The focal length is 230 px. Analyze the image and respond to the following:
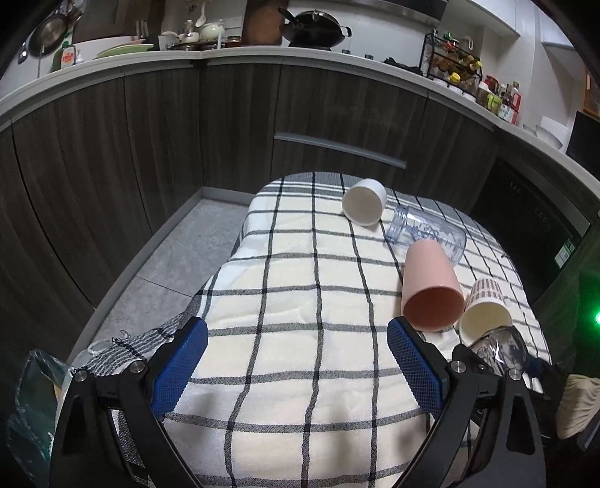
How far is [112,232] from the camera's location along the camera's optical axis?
23.75 inches

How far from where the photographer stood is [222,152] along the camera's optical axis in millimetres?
1023

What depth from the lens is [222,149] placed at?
1011mm

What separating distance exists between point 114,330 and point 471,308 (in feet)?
3.24

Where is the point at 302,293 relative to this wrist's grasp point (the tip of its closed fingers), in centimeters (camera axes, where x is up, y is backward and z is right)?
(-0.9, -12.9, 0.5)

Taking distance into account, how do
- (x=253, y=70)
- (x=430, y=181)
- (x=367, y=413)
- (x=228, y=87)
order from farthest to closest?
(x=430, y=181) → (x=228, y=87) → (x=253, y=70) → (x=367, y=413)

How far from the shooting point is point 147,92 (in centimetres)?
52.1

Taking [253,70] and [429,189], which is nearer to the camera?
[253,70]

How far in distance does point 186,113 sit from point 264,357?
104.9 centimetres

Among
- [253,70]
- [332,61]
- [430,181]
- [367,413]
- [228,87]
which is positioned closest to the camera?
[367,413]

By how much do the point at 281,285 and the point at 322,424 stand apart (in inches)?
6.22

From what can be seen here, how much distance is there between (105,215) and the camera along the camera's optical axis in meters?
0.55

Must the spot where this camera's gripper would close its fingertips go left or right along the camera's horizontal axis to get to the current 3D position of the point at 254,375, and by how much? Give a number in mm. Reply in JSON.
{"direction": "left", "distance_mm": 39}

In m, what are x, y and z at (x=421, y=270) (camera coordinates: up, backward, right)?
(-0.017, -0.232, 0.138)

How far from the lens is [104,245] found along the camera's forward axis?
571mm

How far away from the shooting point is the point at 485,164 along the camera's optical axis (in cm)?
75.0

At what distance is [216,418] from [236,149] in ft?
3.59

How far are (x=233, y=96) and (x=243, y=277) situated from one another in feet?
3.08

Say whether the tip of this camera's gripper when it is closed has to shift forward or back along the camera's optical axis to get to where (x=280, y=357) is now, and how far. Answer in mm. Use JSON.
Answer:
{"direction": "forward", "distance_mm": 70}

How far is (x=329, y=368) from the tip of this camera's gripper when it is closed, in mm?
104

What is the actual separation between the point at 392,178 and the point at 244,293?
0.94m

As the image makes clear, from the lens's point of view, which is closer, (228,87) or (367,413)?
(367,413)

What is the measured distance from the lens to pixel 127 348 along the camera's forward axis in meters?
0.15

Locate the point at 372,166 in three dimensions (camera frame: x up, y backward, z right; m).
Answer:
(0.392, -0.937, 0.333)

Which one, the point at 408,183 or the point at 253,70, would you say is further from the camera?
the point at 408,183

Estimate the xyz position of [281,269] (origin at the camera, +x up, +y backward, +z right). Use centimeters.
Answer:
(-1.8, -28.2, -2.0)

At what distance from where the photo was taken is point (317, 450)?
0.14 meters
